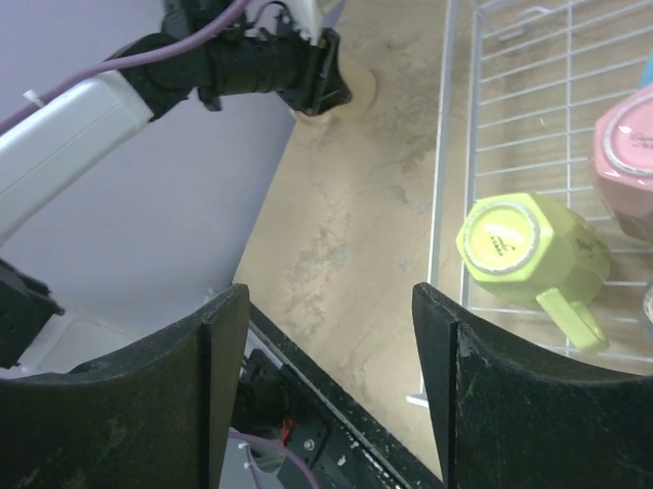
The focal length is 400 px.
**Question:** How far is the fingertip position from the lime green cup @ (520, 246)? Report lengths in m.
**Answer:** 0.152m.

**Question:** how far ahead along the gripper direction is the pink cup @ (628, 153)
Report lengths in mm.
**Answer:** 94mm.

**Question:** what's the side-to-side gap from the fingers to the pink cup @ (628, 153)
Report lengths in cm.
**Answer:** 16.2cm right.

